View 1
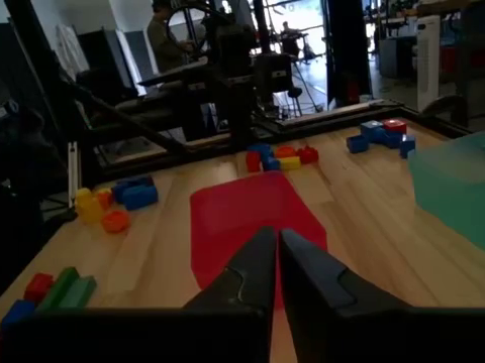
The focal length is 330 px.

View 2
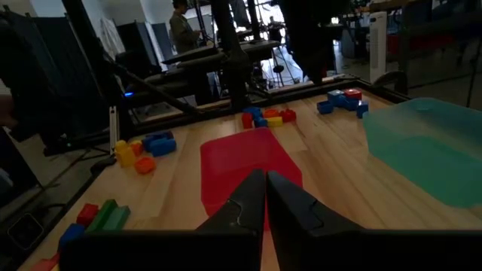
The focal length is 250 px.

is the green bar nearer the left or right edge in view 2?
left

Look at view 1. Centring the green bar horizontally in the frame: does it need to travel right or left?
right

